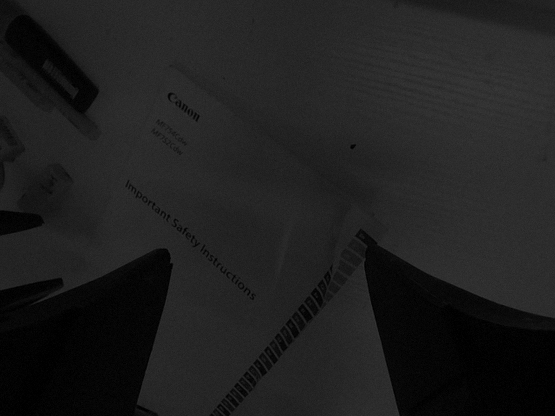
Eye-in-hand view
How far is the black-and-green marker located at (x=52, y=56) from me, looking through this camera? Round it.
25cm.
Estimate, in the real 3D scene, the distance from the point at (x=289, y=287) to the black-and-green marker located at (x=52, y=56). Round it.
24cm.
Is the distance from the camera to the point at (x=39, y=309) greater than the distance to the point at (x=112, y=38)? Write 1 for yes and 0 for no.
0
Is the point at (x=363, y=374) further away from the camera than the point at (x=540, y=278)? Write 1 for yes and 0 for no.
1
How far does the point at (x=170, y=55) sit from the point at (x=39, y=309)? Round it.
20cm.
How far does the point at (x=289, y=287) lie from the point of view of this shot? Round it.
26cm.
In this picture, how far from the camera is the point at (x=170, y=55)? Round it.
24cm.
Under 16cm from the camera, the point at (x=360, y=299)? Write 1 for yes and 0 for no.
0
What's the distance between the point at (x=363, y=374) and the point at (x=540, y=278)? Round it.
14cm.
